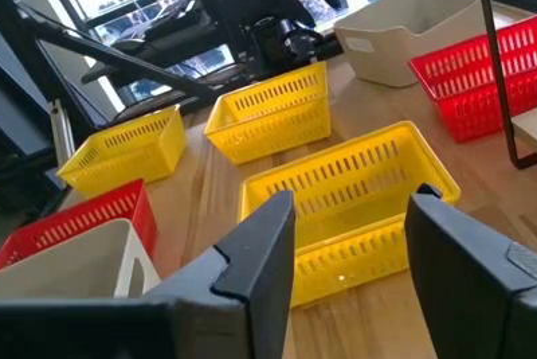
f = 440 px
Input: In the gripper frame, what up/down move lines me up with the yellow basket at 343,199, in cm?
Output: It's 13.4 cm down in the gripper's frame.
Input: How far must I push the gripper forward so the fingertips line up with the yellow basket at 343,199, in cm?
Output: 24.5 cm along the approach axis.
